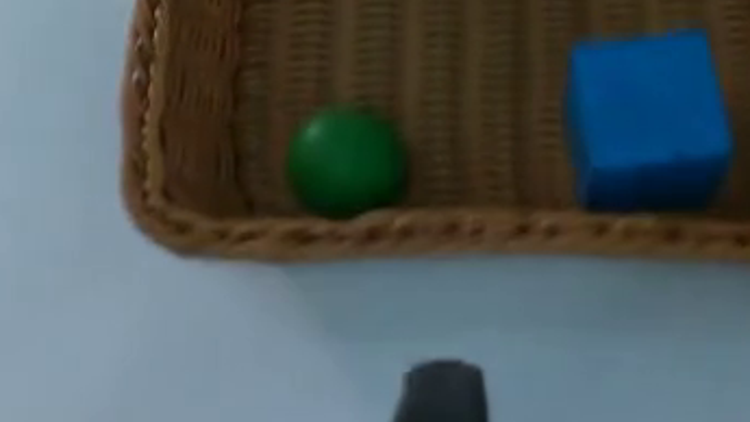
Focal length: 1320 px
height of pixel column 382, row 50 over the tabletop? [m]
around 0.016 m
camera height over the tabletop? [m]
around 0.473 m
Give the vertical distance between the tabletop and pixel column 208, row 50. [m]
around 0.035 m
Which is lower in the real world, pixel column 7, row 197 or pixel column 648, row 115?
pixel column 7, row 197
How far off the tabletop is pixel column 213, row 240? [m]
around 0.058 m
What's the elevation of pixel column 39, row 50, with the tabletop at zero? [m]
around 0.000 m
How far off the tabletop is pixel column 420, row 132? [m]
around 0.015 m
